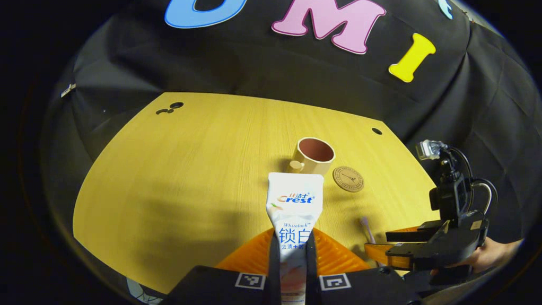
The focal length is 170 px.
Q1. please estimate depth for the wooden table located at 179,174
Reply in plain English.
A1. Approximately 32.0 centimetres.

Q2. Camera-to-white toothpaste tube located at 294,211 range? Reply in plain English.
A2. Close to 12.4 centimetres.

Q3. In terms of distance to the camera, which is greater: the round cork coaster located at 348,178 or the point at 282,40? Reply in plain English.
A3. My answer is the point at 282,40.

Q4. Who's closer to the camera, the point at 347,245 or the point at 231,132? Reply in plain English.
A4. Should be the point at 347,245.

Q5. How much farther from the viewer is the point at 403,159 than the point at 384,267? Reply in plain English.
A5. Looks like 46.0 centimetres.

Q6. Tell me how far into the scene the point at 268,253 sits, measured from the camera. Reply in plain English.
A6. Roughly 9.7 centimetres from the viewpoint.

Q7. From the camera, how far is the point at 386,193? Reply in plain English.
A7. Its depth is about 36.6 centimetres.

